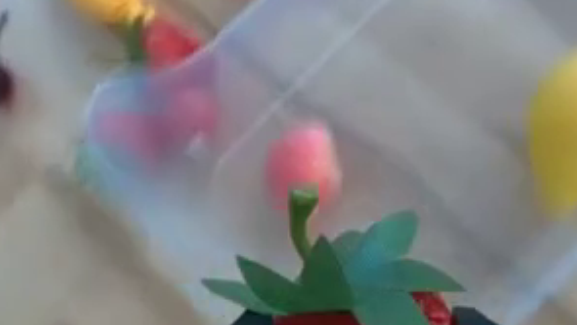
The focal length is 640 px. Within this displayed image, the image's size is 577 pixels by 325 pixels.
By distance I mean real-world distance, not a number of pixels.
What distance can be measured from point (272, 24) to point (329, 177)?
84mm

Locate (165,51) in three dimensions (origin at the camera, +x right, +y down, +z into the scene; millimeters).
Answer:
(-50, -44, 268)

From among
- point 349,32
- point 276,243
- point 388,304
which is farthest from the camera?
point 349,32

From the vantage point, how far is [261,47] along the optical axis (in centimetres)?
28.3

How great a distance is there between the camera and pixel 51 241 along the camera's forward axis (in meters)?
0.281

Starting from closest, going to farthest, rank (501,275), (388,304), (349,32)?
(388,304) → (501,275) → (349,32)

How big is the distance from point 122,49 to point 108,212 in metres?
0.076

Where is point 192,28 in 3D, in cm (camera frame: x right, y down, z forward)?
(-4.2, -5.9, 29.5)

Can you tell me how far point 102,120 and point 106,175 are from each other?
0.022 meters

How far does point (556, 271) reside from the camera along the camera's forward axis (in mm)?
228

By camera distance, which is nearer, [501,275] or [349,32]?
[501,275]

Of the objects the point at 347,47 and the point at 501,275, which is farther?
the point at 347,47

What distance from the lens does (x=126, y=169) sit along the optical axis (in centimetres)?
21.2

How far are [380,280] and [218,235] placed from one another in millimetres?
167

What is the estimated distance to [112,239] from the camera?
0.275 metres

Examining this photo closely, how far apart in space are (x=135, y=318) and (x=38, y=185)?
7.9cm

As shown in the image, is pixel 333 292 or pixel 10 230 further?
pixel 10 230

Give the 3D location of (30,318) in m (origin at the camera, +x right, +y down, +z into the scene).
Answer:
(-0.111, 0.067, 0.272)

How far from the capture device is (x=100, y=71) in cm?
30.1

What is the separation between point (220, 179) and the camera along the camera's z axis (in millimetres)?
269

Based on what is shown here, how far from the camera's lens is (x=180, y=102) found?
0.813 ft

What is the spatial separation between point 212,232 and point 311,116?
0.063 m

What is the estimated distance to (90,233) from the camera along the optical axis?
0.278m
